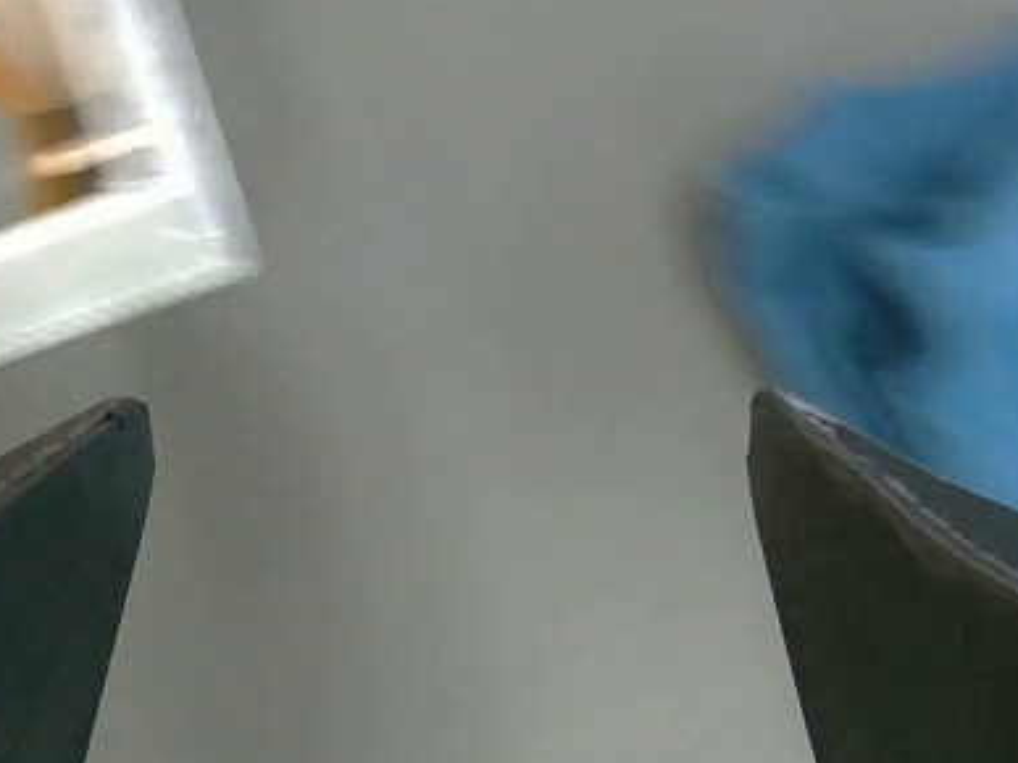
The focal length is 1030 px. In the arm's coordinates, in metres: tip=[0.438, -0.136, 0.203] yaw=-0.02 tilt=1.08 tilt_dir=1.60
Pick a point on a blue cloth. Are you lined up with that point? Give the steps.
Blue cloth: pixel (995, 259)
Spot straight below the gripper: (507, 468)
Error right in the image ≈ 0.133 m
Error up in the image ≈ 0.053 m
Image right, in the arm's axes = (cos(yaw), sin(yaw)) = (cos(-0.02), sin(-0.02)) = (1.000, -0.020)
Image up, in the arm's axes = (-sin(yaw), cos(yaw)) = (0.020, 1.000)
Move = error right * image right + error up * image up = 0.133 * (1.000, -0.020) + 0.053 * (0.020, 1.000) = (0.134, 0.050) m
New position = tip + move = (0.438, -0.136) + (0.134, 0.050) = (0.572, -0.086) m
Length of the move = sqrt(0.134^2 + 0.050^2) = 0.143 m
Lined up (within 0.02 m)? 0.143 >= 0.02, so no
